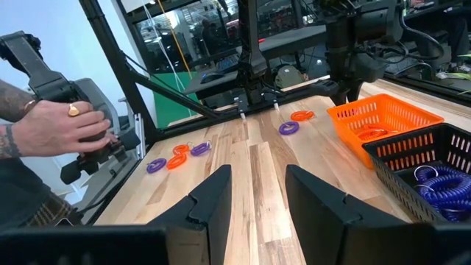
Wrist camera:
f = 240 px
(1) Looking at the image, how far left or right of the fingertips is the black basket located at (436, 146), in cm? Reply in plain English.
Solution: In the left-right direction, the black basket located at (436, 146) is displaced from the claw by 25.0 cm to the right.
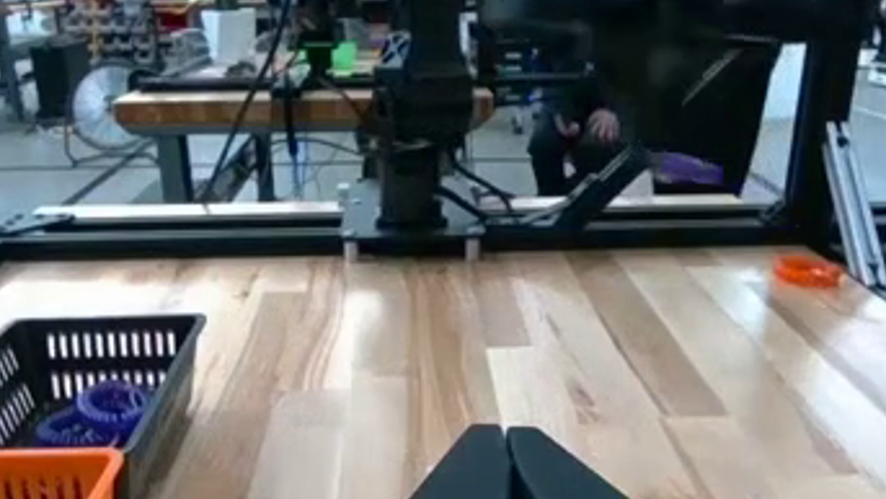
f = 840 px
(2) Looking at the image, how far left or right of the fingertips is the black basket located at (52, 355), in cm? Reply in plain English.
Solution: In the left-right direction, the black basket located at (52, 355) is displaced from the claw by 23.8 cm to the left.
